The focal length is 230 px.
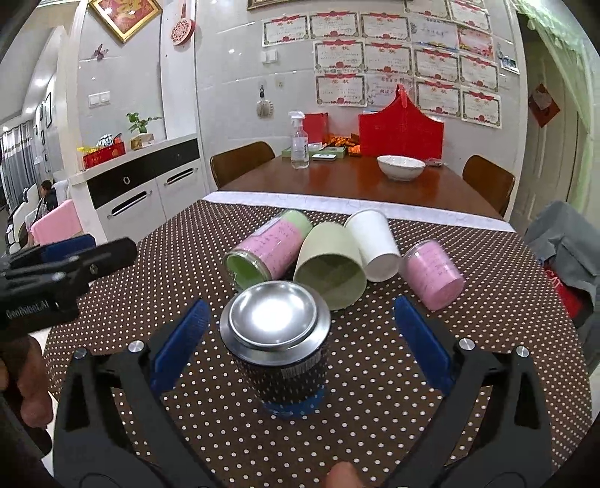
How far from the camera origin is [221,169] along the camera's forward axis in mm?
835

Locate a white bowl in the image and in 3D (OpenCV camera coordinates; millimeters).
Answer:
(400,167), at (304, -197, 646)

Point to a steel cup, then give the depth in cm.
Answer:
(275,353), 10.3 cm

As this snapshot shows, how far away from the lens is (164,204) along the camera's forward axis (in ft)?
4.00

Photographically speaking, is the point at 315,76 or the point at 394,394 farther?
the point at 315,76

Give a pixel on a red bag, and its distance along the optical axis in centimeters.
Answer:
[401, 131], 91.2 centimeters

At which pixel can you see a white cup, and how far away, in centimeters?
(375,244), 28.1 centimeters

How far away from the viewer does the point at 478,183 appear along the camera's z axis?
0.79 m

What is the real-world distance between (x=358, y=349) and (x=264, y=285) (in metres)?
0.14

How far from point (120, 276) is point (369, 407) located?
41.6cm

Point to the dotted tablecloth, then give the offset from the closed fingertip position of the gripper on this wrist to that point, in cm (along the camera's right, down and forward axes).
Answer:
(375, 413), offset (6.2, 11.9, 1.6)

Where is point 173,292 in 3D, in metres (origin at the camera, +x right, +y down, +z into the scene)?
(-0.183, 0.087, 0.289)

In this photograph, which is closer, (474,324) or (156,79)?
(474,324)

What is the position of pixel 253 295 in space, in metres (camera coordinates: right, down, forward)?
(-0.029, 0.038, 0.133)

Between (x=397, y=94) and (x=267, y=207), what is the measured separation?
0.94 m

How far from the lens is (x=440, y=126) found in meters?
0.85

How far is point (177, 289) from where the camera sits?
0.964 ft

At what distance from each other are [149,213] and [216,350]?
3.983 ft

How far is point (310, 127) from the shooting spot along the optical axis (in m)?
1.09

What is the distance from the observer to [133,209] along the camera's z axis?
0.99 meters

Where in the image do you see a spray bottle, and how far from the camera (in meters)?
(299,144), 0.812 meters

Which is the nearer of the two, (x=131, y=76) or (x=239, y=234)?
(x=239, y=234)

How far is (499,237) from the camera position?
0.36 m
